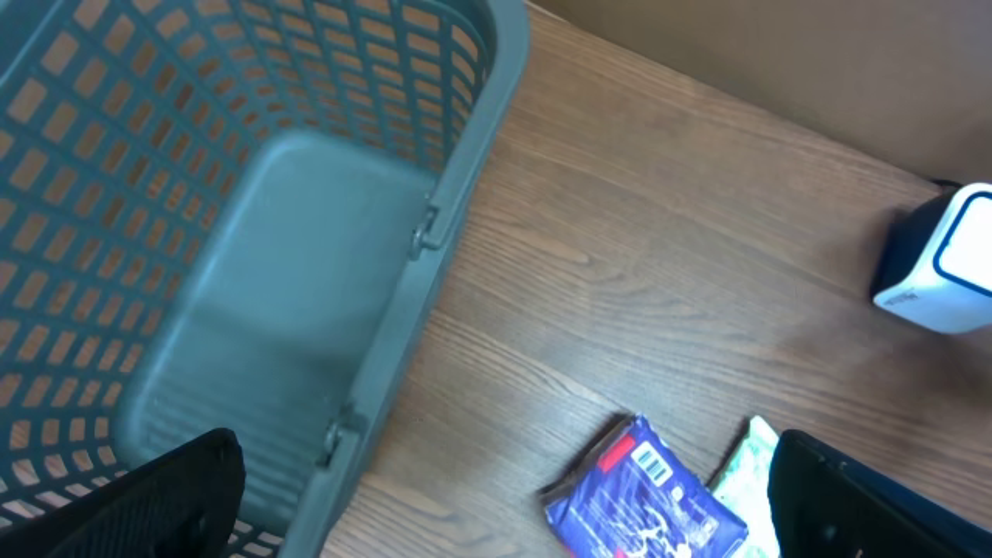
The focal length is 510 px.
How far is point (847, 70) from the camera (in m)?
0.50
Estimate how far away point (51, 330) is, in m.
0.37
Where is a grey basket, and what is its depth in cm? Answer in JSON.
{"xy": [245, 140], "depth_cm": 50.0}
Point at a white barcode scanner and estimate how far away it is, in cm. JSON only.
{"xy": [932, 287], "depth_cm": 46.6}
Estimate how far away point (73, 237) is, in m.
0.37
